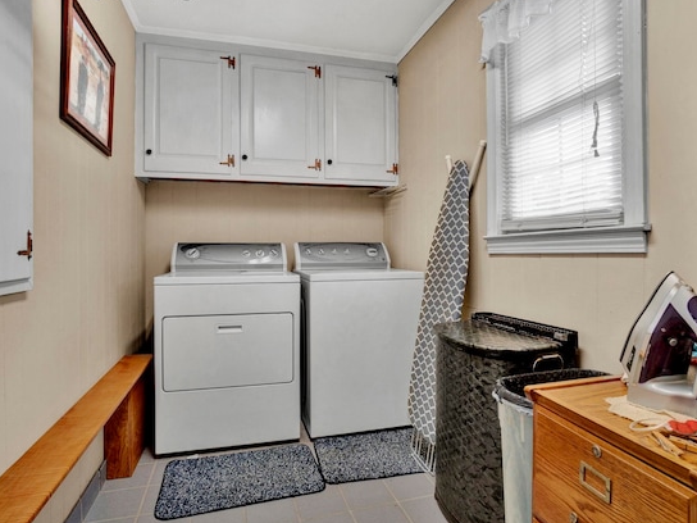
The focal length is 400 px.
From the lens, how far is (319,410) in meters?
2.45

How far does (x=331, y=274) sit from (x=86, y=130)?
1.42 metres

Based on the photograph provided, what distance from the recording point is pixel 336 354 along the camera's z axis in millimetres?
2465

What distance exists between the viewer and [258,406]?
2.37 m

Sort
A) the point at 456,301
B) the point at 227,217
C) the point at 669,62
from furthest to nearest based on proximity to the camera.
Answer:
1. the point at 227,217
2. the point at 456,301
3. the point at 669,62

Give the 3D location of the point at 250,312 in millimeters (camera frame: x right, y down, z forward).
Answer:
(-581, 300, 2358)

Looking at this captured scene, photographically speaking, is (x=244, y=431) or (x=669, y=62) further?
(x=244, y=431)

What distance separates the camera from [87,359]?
1757mm

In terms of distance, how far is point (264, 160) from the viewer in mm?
2815

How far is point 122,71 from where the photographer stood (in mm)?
2269

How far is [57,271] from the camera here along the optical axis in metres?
1.45

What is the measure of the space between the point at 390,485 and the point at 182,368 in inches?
50.5

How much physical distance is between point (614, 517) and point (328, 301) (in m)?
1.77

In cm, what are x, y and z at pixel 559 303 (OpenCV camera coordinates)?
(83, 16, 159)

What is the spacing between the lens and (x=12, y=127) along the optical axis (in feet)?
3.63

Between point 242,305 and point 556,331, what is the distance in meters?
1.63

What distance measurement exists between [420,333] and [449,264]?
0.43m

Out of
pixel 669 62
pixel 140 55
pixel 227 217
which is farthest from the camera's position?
pixel 227 217

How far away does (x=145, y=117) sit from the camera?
259 centimetres

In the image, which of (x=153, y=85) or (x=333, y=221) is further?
(x=333, y=221)

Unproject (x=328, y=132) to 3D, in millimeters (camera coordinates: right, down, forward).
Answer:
(-147, -948, 2926)

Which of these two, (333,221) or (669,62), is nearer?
(669,62)

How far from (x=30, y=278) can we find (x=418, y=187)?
2213mm
